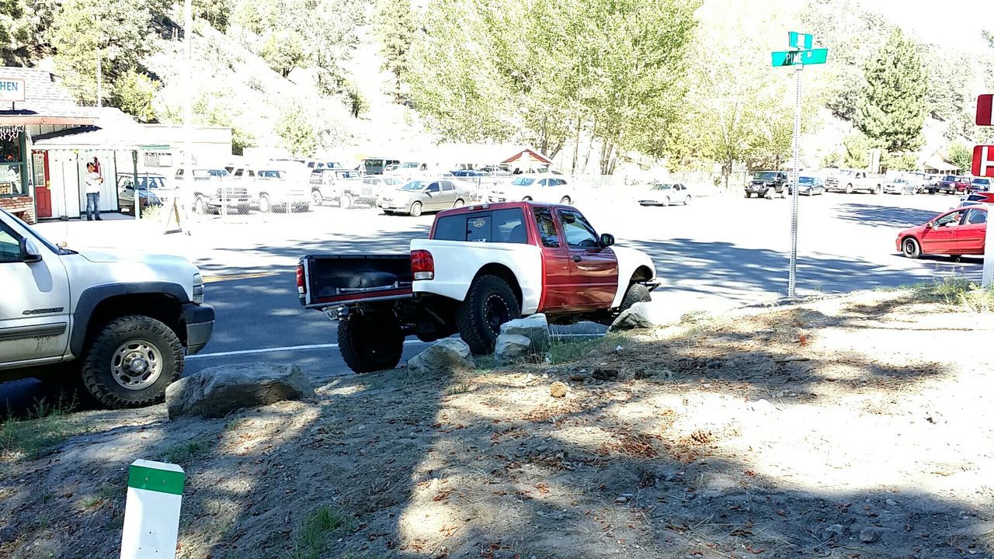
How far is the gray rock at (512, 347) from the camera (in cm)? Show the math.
Opposite edges: (494, 348), (532, 348)
Real size ≈ 33.9 cm
Size in the image = 532 − 494 = 38 px
Focal length ≈ 920 px
Distance from the camera = focal length × real size ÷ size in the image = 920 × 33.9 ÷ 38 = 820.7 cm
